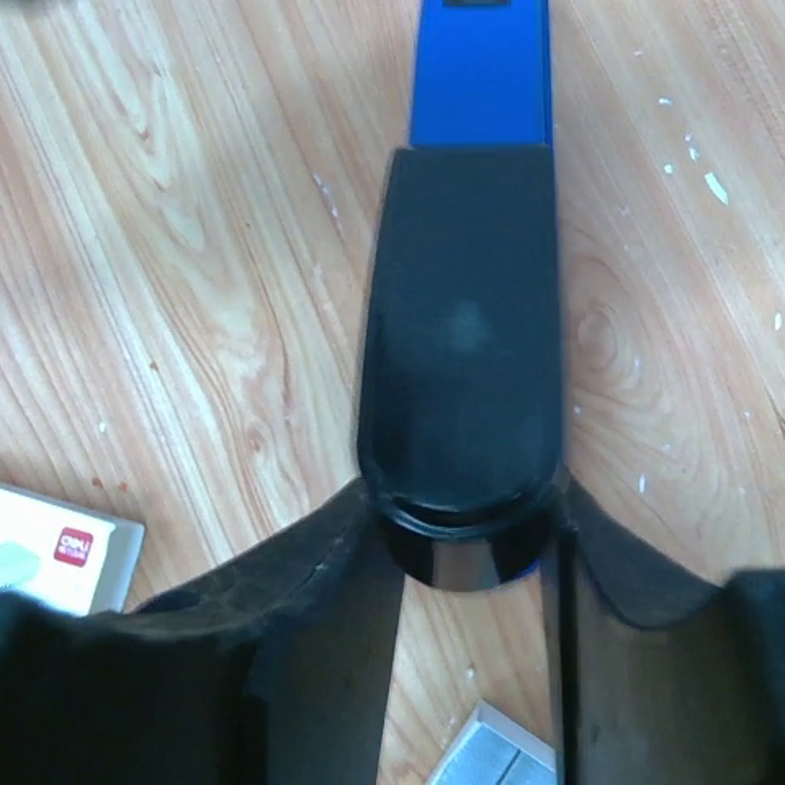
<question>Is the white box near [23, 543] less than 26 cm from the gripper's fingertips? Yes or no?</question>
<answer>Yes.</answer>
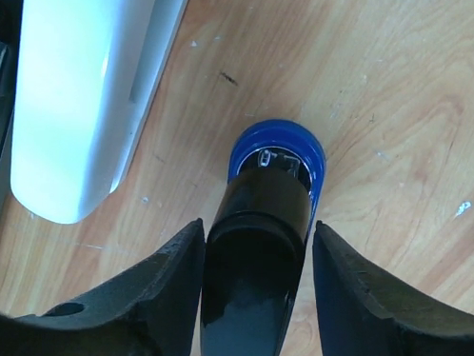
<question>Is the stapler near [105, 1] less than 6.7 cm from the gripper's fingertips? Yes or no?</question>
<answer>No.</answer>
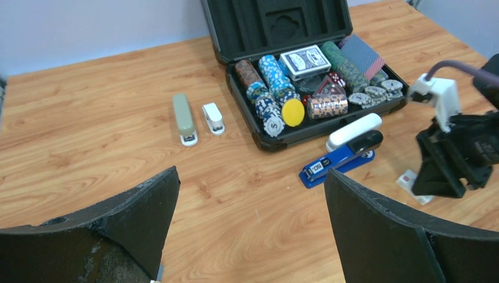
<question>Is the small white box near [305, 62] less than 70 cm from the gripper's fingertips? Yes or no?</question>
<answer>Yes.</answer>
